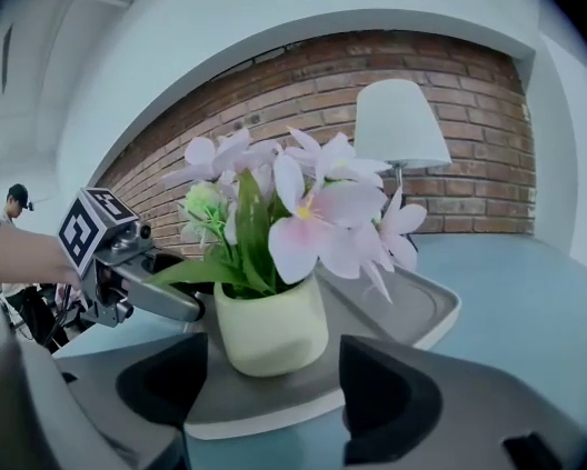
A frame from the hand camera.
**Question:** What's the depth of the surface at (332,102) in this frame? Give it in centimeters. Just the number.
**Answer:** 44.2

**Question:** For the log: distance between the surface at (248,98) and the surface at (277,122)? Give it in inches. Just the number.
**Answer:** 6.0

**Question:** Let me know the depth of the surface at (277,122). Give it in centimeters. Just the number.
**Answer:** 49.8

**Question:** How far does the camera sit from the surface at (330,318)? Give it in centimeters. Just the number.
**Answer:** 17.4

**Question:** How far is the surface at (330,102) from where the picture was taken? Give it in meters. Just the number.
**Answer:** 0.443

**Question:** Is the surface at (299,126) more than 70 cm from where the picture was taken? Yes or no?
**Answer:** No.

